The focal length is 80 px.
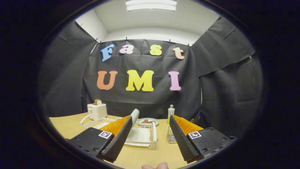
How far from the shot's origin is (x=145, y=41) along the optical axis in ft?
3.61

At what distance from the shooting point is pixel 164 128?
50.1 centimetres

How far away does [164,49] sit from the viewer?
3.673ft

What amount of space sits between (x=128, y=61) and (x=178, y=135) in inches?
43.07

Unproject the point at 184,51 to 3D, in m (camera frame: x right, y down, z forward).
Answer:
(0.588, -0.712, 1.124)

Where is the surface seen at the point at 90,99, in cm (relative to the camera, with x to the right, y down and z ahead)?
(-87.0, 21.3, 78.3)

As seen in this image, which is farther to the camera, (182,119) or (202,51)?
(202,51)

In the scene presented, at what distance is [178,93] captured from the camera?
97.1cm

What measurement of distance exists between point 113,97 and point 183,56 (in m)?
1.28

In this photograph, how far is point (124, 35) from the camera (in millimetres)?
1238

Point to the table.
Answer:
[68, 126]

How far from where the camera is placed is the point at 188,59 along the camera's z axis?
1075 mm

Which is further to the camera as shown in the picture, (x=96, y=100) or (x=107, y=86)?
(x=107, y=86)

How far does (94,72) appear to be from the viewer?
849 mm

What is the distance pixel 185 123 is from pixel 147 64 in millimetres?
1018

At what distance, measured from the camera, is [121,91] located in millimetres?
897

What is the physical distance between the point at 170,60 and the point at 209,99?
85.6 cm

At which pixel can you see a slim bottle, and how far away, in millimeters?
[170,112], 613 millimeters

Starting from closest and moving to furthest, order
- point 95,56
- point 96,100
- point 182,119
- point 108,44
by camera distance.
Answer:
1. point 182,119
2. point 96,100
3. point 95,56
4. point 108,44
